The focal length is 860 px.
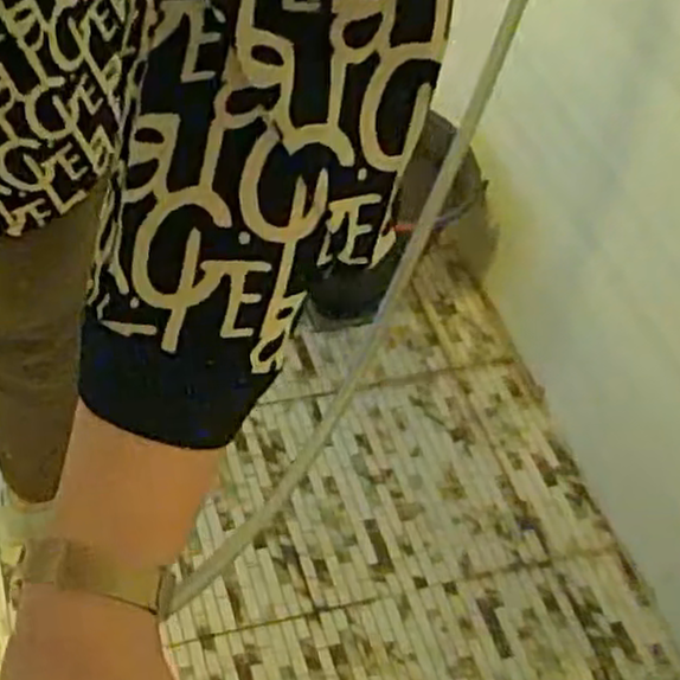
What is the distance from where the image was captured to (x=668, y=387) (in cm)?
110.9

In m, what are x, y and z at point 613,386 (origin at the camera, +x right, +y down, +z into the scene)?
(0.342, 0.071, 1.189)

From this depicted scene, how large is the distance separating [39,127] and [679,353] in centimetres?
81.8

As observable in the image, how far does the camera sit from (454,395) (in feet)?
4.002

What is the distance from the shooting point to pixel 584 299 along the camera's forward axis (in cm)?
119.2

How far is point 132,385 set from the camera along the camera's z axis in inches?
11.02

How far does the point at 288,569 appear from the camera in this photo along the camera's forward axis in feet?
3.272

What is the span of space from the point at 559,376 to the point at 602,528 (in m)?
0.245

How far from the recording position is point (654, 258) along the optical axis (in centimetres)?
107.9

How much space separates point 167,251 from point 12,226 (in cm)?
29.8

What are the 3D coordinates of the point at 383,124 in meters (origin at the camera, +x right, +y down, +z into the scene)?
(0.011, -0.066, 0.294)

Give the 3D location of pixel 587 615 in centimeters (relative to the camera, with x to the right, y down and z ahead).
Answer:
(28.2, 32.6, 102.4)

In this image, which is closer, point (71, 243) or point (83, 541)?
point (83, 541)

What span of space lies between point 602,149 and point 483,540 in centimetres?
47.7

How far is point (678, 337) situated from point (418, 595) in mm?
418

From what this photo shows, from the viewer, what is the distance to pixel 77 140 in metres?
0.523

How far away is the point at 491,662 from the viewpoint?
0.977 m

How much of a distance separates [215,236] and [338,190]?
0.042 metres

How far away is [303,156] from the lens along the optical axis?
28.0cm
